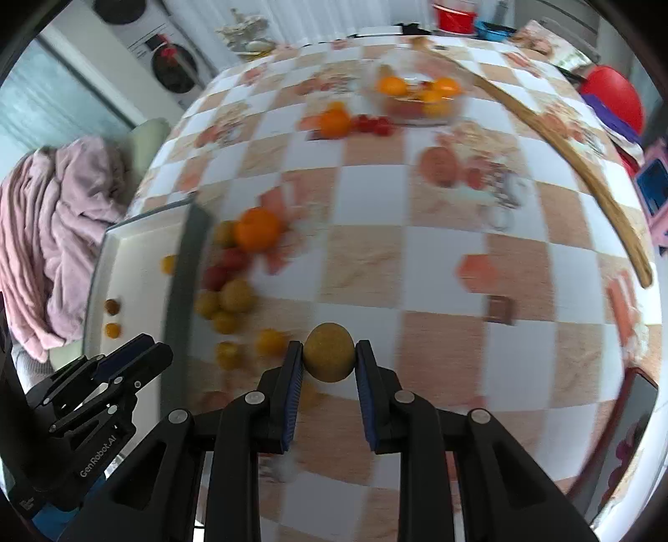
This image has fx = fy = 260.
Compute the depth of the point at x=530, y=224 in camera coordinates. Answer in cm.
Roughly 16.1 centimeters from the viewpoint.
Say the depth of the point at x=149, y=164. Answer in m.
Looks like 0.622 meters.
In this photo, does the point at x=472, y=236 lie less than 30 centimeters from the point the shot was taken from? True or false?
true
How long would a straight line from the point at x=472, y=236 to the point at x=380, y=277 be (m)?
The distance is about 0.081 meters.
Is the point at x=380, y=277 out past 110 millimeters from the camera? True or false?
true
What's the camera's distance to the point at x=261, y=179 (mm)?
Looks like 253 millimeters.
